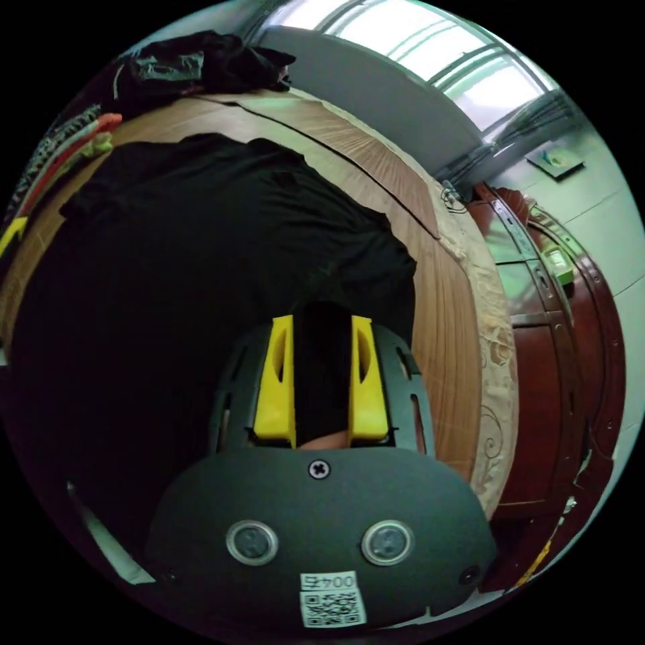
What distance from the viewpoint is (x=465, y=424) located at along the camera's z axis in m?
0.298

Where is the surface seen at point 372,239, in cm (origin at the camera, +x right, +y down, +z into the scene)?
(8.6, -15.5, 30.6)

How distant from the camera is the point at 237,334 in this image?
160 mm

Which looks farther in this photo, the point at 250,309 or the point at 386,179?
the point at 386,179

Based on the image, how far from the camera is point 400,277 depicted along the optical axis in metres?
0.298

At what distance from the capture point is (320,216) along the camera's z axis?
0.852 ft

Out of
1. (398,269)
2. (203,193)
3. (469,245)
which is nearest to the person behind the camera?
(203,193)

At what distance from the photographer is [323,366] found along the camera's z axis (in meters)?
0.192

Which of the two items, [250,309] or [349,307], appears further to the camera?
[349,307]

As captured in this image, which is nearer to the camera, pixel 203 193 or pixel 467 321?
pixel 203 193

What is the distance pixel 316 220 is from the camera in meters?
0.252

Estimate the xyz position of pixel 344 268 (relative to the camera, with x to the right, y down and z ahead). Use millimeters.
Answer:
(27, -80, 248)

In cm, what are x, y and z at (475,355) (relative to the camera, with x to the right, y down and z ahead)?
(40.4, 7.6, 40.0)

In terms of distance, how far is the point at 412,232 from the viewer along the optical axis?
0.418 m

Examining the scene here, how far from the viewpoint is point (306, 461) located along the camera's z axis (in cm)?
4.6

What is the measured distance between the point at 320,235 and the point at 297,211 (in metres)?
0.050

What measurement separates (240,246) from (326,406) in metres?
0.195

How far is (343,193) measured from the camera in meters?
0.310

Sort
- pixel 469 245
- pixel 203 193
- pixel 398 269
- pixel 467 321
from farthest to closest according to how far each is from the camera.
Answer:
pixel 469 245, pixel 467 321, pixel 398 269, pixel 203 193

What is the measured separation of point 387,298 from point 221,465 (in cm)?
27.6

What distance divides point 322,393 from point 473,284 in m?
0.688

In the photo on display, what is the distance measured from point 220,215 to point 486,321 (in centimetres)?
73.2
